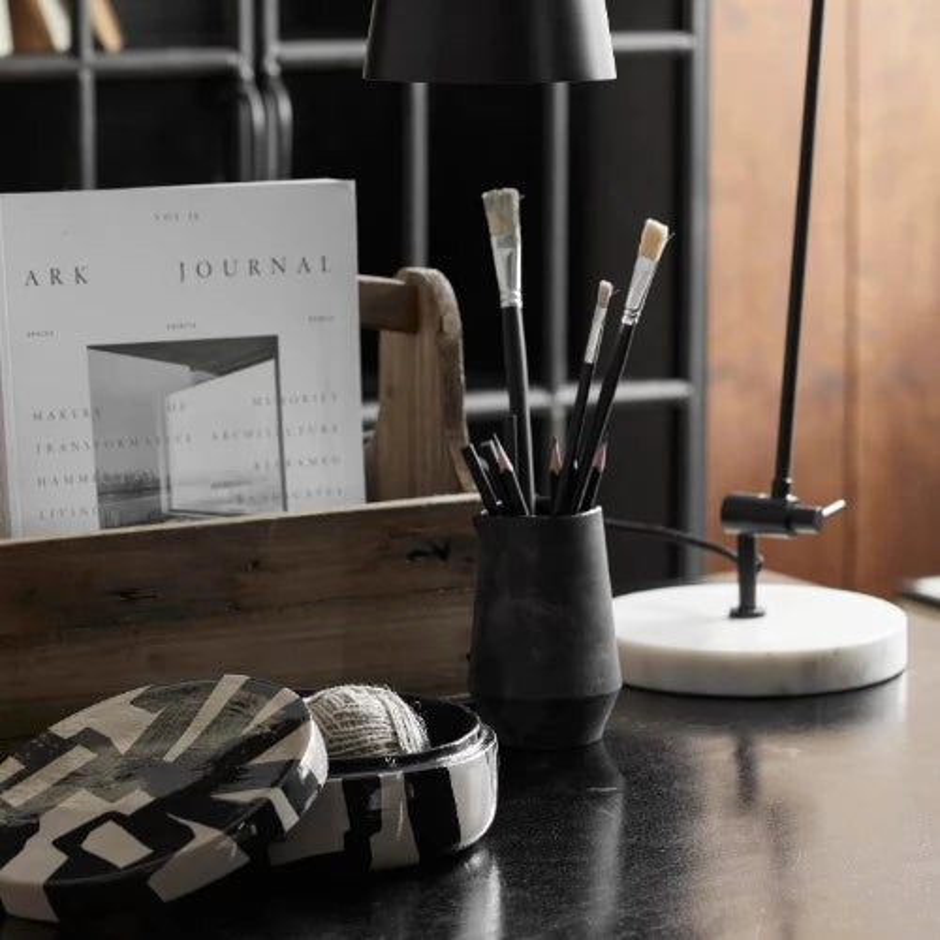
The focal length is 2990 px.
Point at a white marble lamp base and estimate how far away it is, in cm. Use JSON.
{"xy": [760, 645], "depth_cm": 191.9}
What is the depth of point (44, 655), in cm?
171.2
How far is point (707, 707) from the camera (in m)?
1.88
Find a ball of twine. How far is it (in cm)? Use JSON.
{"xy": [367, 722], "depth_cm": 160.0}
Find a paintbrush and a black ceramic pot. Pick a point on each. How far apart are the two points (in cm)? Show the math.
Paintbrush: pixel (514, 322), depth ≈ 179.4 cm
Black ceramic pot: pixel (544, 630), depth ≈ 173.8 cm
Gap across the image ≈ 18.3 cm
Depth gap = 179.4 − 173.8 = 5.6 cm
Total distance = √(gap across the image² + depth gap²) = √(18.3² + 5.6²) = 19.1 cm
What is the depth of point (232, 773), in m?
1.54
